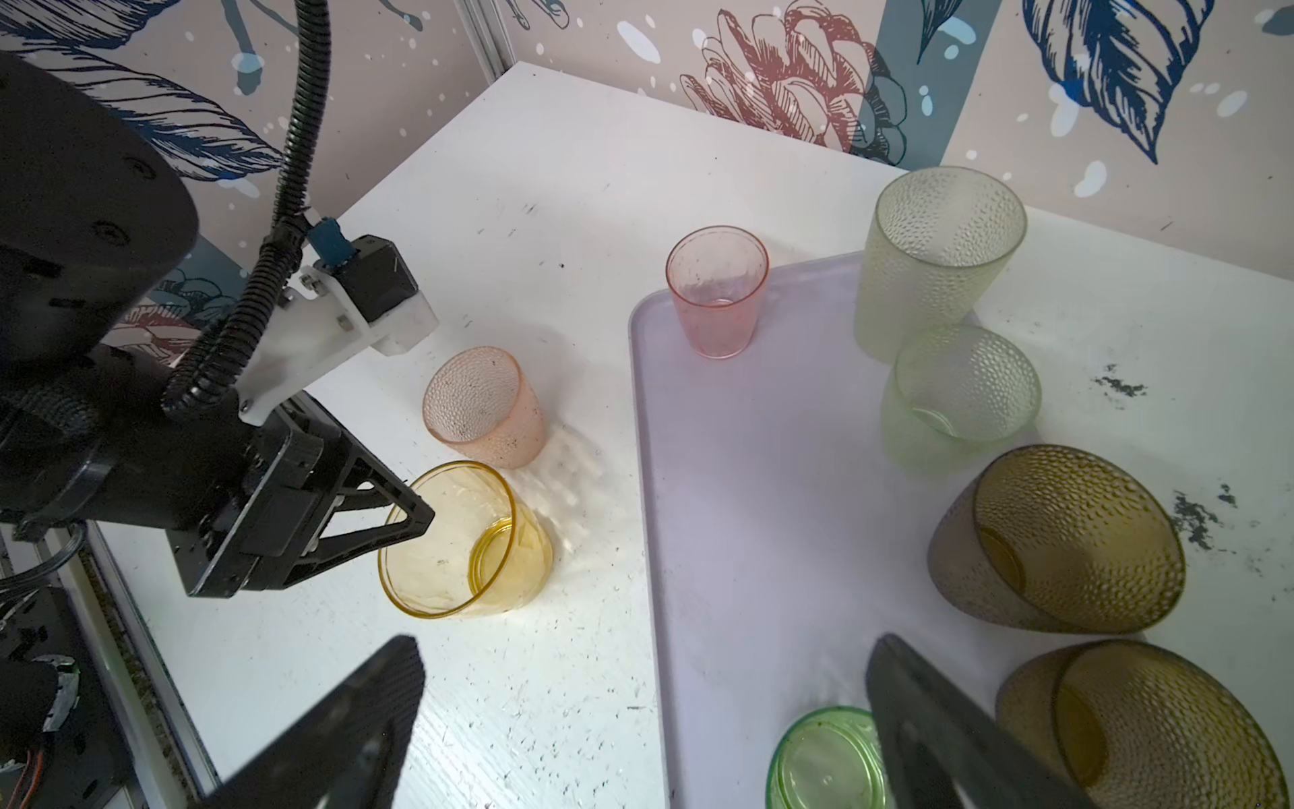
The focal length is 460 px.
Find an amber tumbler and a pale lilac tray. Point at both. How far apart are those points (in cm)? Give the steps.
Amber tumbler: pixel (1053, 546), depth ≈ 25.3 cm
Pale lilac tray: pixel (788, 524), depth ≈ 31.5 cm
Offset across the image ≈ 12.8 cm
Depth offset = 31.5 − 25.3 = 6.2 cm
Distance = √(offset across the image² + depth offset²) = √(12.8² + 6.2²) = 14.2 cm
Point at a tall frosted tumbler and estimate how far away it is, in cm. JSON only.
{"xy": [945, 237], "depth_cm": 31.2}
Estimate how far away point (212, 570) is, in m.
0.171
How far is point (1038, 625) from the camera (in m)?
0.204
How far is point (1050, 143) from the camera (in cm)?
38.0
